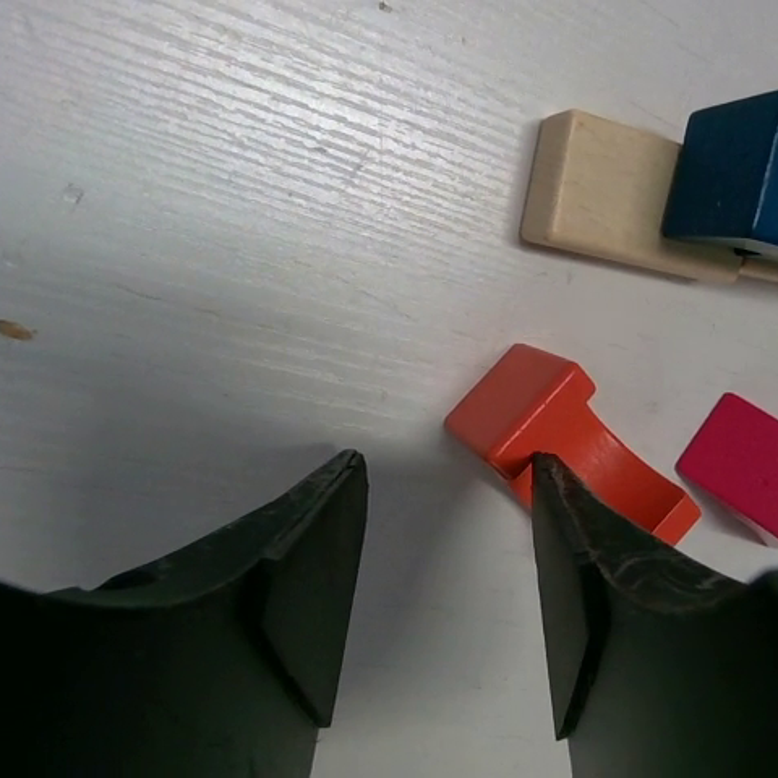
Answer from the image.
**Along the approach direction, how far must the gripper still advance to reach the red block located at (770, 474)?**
roughly 1.9 cm

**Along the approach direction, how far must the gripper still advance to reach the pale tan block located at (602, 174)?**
roughly 5.1 cm

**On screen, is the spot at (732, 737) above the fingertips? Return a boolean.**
false

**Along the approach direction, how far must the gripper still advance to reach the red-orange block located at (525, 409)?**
roughly 0.7 cm

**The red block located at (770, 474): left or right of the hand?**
right

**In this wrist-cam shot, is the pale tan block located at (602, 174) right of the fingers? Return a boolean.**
true

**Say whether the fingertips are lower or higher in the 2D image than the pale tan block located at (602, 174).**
lower

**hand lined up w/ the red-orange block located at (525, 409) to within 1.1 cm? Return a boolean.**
false

